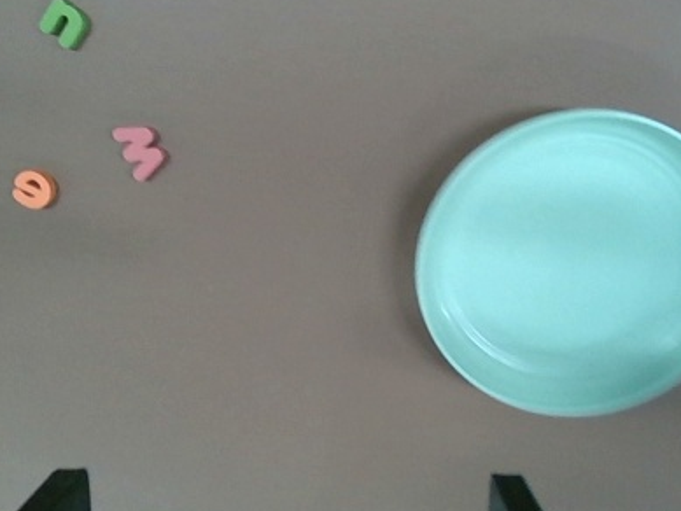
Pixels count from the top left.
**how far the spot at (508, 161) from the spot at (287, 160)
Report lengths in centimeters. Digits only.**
13.7

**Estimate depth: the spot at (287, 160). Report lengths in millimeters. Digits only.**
432

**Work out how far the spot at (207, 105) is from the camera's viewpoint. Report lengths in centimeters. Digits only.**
42.5

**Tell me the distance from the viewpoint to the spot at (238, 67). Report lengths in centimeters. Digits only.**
41.6

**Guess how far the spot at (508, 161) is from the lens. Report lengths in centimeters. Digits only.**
41.1

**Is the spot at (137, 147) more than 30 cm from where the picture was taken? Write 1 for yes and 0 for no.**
1

